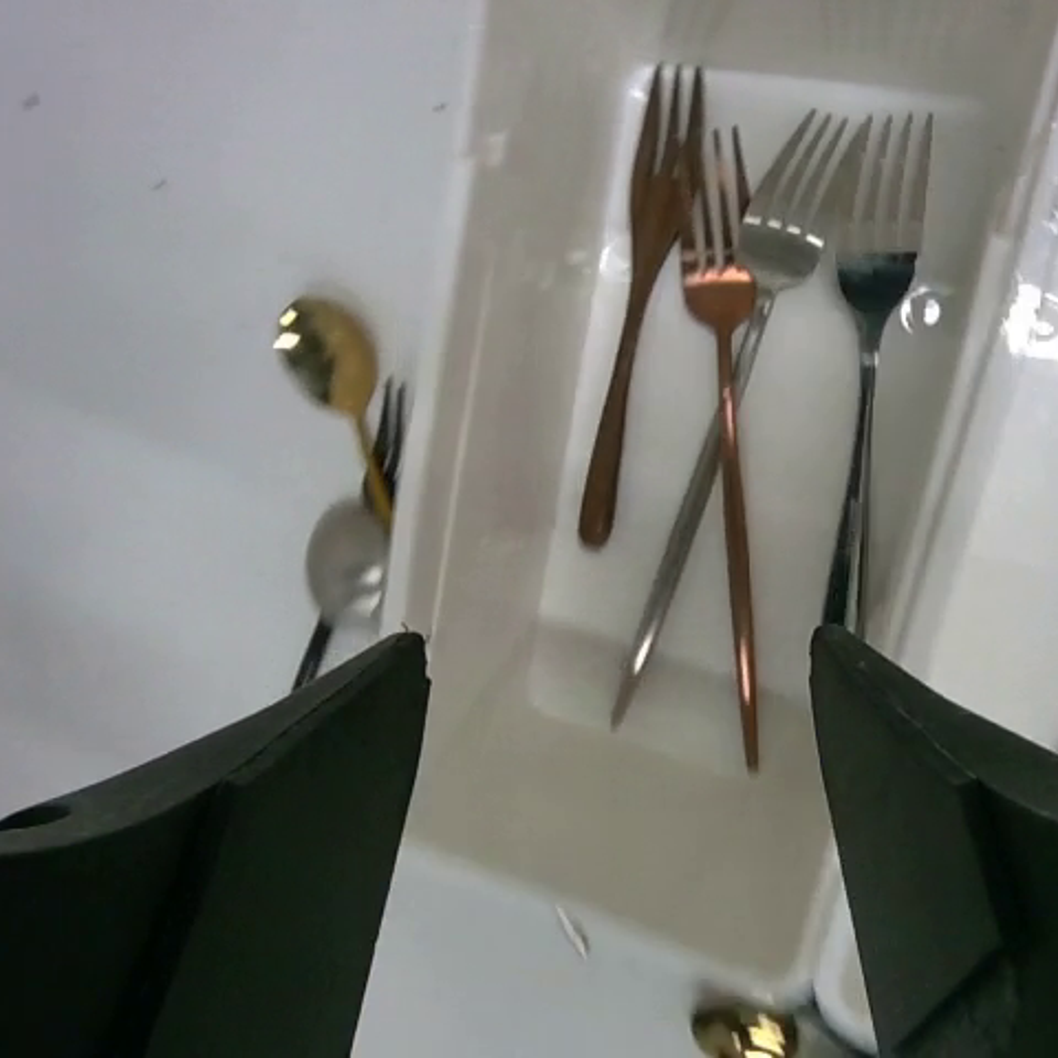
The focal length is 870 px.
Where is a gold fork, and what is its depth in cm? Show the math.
Pixel: (719, 287)
Opposite edges: (709, 150), (754, 770)
Size in the image = √((754 − 709)² + (770 − 150)²) = 622 px
Actual size ≈ 21.3 cm
Depth = focal length × actual size ÷ size in the image = 870 × 21.3 ÷ 622 = 29.8 cm
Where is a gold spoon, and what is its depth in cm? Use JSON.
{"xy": [322, 342], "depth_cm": 33.0}
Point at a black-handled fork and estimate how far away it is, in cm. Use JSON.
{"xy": [391, 413], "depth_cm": 34.5}
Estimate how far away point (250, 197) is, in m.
0.352
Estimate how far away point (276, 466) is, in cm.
37.0
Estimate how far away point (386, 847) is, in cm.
12.5
